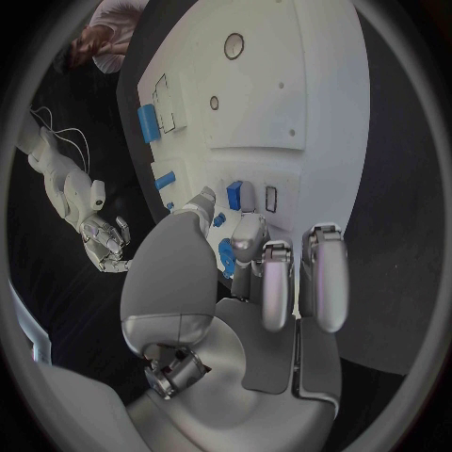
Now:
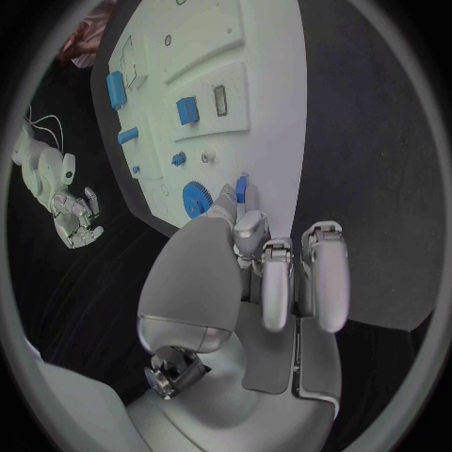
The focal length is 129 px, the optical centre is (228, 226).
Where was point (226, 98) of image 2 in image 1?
[277, 200]
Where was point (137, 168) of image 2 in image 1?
[171, 204]
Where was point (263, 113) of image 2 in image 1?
[307, 221]
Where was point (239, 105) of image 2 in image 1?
[288, 211]
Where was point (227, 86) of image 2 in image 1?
[280, 190]
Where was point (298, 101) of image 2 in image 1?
[339, 222]
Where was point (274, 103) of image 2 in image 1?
[319, 217]
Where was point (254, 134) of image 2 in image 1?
[295, 233]
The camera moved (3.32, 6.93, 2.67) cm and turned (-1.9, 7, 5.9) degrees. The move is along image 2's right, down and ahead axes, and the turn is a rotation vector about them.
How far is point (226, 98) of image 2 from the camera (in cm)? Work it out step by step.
Same point in image 1: (277, 200)
Lens distortion: small
With the camera's turn undone = (277, 200) rotated by (1.9, -7, -5.9) degrees = (257, 193)
Parallax in y = 193 - 98 = 95 px
Pixels from centre = 193 - 226 = -33 px
Depth = (focal length · move down - pixels from centre · move ahead) / parallax = (129 · 6.93 - (-33) · 2.67) / 95 = (893.97 - (-88.11)) / 95 = 982.08 / 95 = 10.3 cm
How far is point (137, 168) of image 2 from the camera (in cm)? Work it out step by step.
Same point in image 1: (171, 204)
Lens distortion: too large to triangulate
Depth by eye ≈ 23.2 cm
